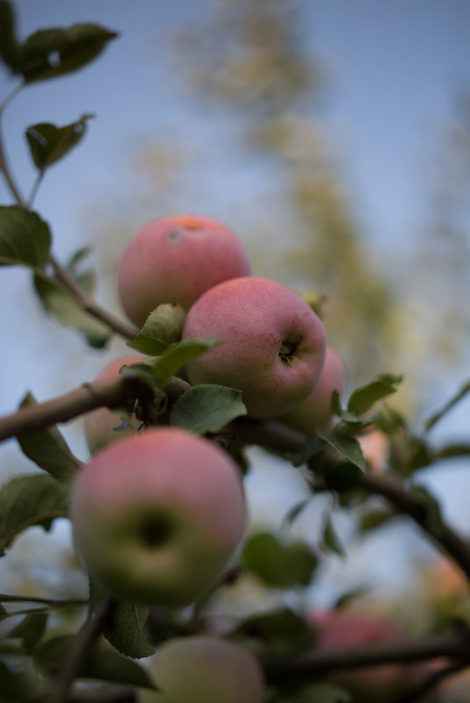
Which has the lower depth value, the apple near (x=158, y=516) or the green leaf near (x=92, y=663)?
the apple
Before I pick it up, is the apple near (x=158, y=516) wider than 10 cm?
no
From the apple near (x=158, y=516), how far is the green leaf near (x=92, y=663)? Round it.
14 cm
